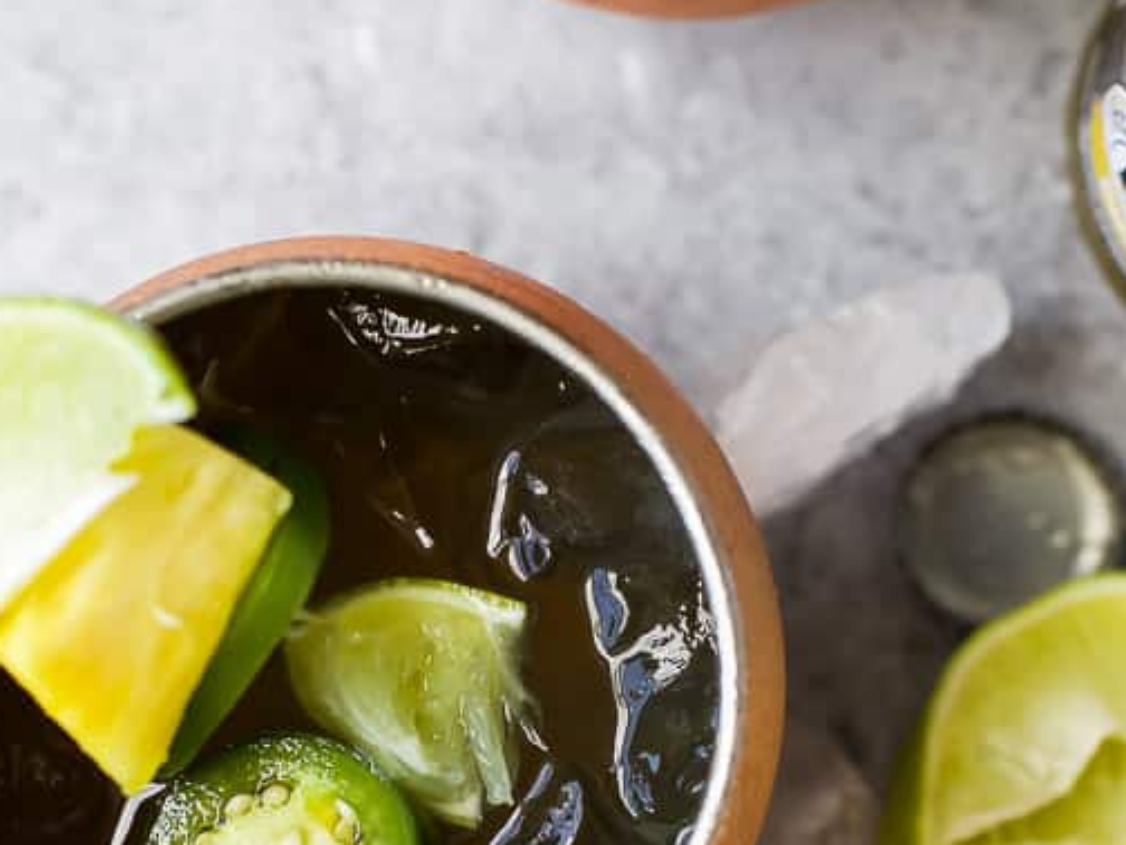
- Tell me the distance between the camera and the pineapple chunk at <141, 600>.
- Somewhere near 0.339 metres.
